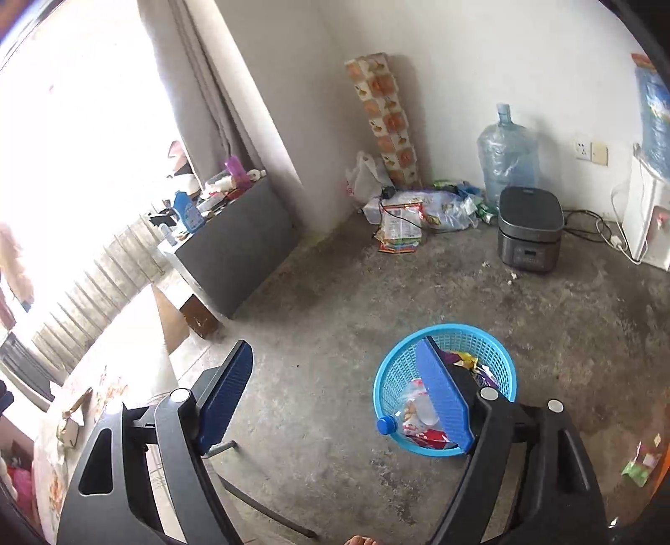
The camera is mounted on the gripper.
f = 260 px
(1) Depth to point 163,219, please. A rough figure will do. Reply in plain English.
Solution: Around 151 cm.
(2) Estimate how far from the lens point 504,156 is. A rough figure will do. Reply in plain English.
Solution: Somewhere near 75 cm.
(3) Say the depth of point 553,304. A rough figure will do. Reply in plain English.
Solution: Approximately 57 cm.
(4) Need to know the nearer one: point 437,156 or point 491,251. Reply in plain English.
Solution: Point 491,251 is closest.
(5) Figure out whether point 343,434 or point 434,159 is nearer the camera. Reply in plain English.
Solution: That would be point 343,434.
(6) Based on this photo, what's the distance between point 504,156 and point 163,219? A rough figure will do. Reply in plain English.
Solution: Best guess: 201 cm.
